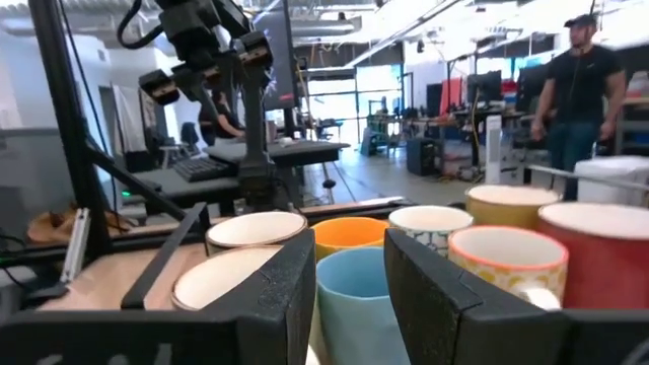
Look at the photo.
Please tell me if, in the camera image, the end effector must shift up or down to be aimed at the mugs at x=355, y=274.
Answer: down
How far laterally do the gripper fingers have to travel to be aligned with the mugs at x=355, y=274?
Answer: right by 2.0cm
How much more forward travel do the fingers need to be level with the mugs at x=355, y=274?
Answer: 15.9cm
